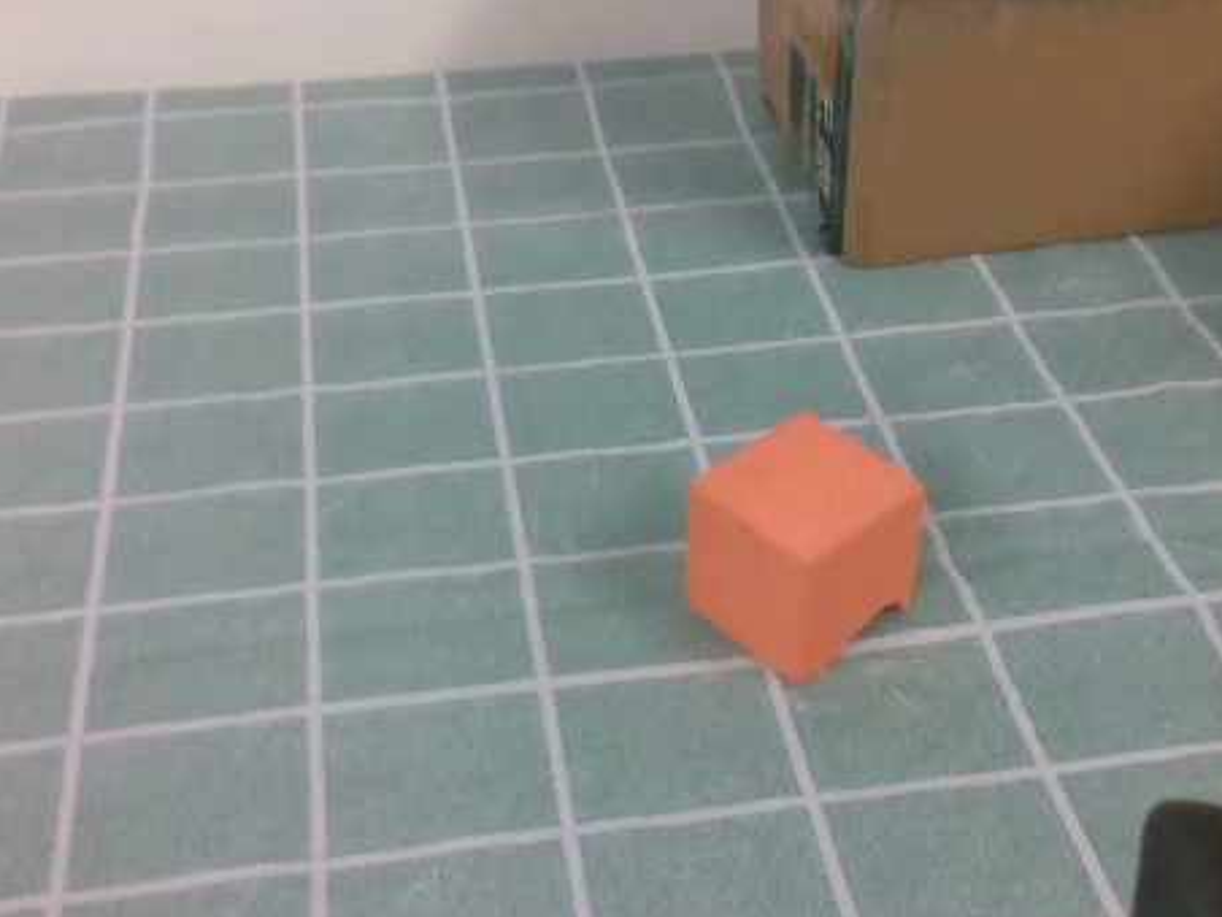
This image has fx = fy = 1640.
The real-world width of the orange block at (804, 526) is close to 51 millimetres.
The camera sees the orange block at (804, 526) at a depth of 331 millimetres.
